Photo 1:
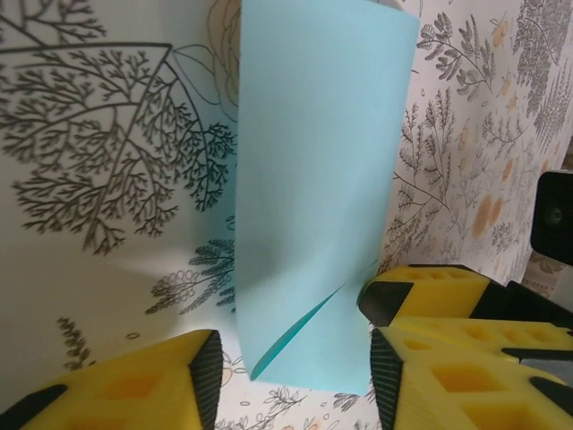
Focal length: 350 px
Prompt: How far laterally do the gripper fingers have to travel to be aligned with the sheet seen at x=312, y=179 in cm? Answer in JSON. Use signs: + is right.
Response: {"right_cm": 0.6}

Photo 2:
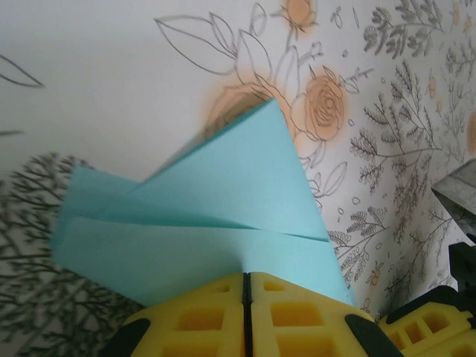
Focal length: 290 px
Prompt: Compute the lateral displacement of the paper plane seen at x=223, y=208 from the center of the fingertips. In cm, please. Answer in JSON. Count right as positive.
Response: {"right_cm": -0.7}

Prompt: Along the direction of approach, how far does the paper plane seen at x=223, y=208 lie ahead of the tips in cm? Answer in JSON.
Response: {"estimate_cm": 0.5}

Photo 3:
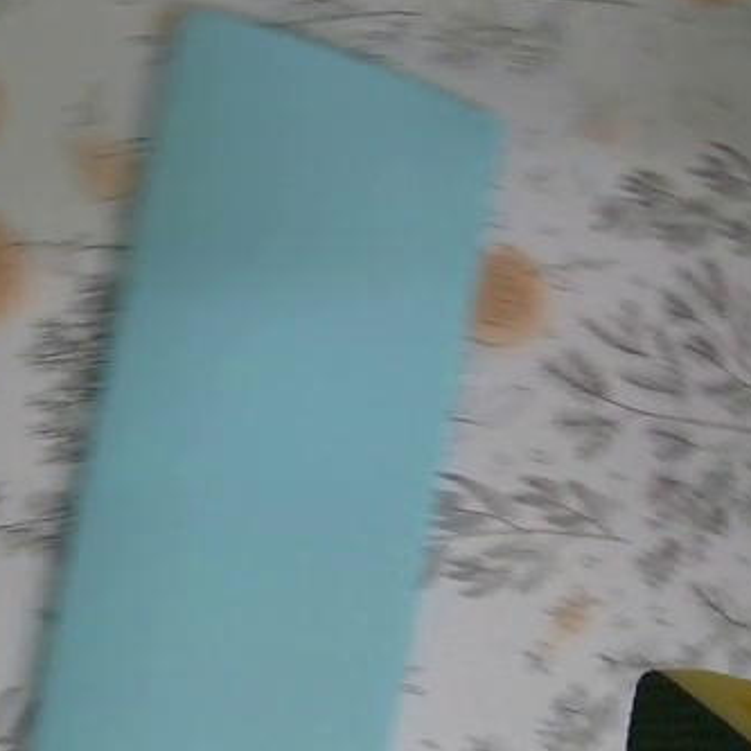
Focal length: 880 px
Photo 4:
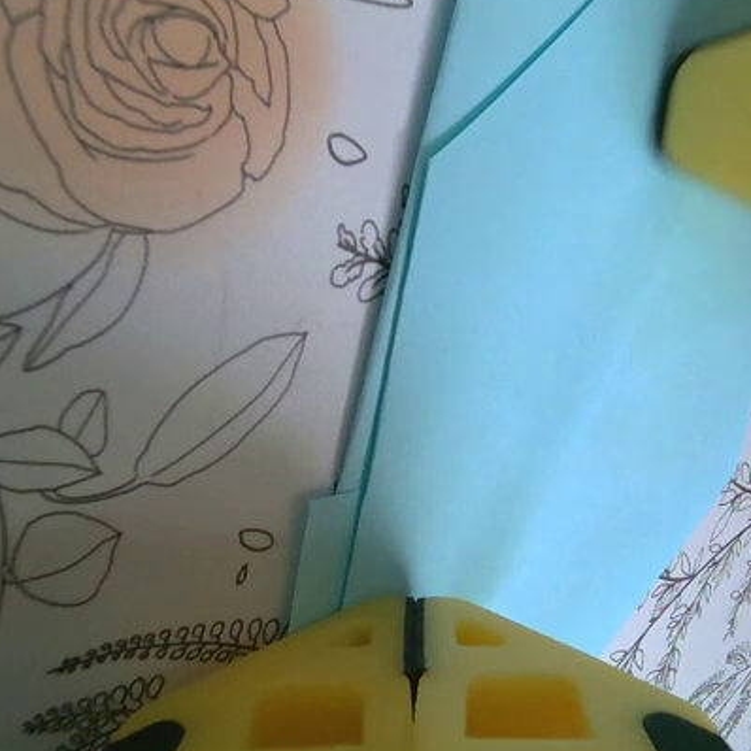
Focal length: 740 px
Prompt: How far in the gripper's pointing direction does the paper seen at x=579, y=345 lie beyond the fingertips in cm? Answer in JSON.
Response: {"estimate_cm": 2.5}

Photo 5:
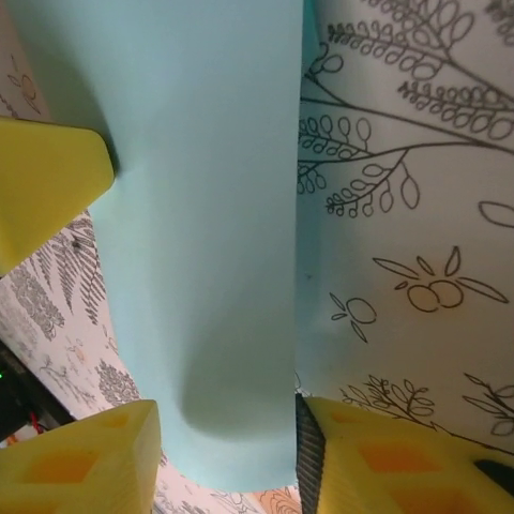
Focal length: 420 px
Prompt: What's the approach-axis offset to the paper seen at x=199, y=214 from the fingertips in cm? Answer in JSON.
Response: {"estimate_cm": 1.8}

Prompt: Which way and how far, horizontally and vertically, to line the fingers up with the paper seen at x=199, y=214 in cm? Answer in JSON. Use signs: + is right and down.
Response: {"right_cm": -0.6, "down_cm": -4.1}

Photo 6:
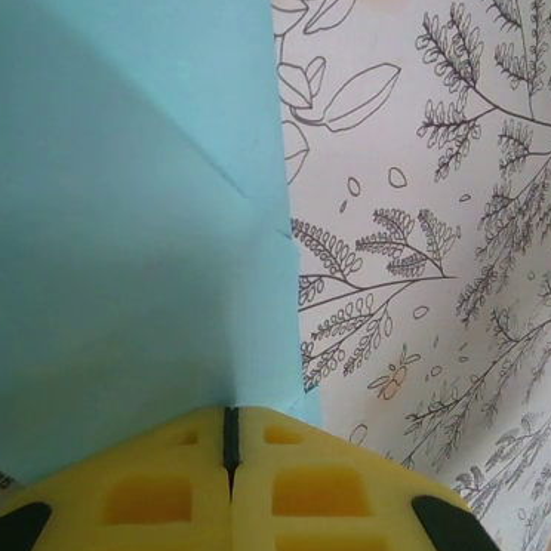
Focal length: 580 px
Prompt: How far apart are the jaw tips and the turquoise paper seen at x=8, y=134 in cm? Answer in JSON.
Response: {"estimate_cm": 6.0}

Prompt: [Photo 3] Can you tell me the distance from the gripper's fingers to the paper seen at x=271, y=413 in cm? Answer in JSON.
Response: {"estimate_cm": 13.9}

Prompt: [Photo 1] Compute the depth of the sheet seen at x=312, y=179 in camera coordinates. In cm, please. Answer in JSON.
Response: {"estimate_cm": 11.8}

